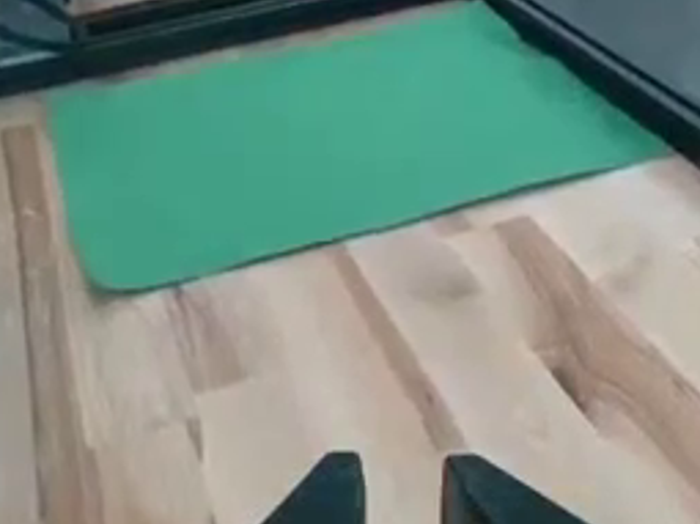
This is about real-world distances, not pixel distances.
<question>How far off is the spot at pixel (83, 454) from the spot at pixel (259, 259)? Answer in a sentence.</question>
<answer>It's about 13.3 centimeters.</answer>
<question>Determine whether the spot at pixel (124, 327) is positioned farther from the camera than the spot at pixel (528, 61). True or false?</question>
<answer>false</answer>
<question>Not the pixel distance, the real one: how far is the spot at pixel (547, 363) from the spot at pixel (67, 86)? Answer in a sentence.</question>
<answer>I'd say 39.9 centimeters.</answer>
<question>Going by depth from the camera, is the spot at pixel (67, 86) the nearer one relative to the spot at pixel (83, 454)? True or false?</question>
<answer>false</answer>
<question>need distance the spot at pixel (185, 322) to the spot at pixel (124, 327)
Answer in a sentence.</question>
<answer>I get 2.7 centimeters.</answer>
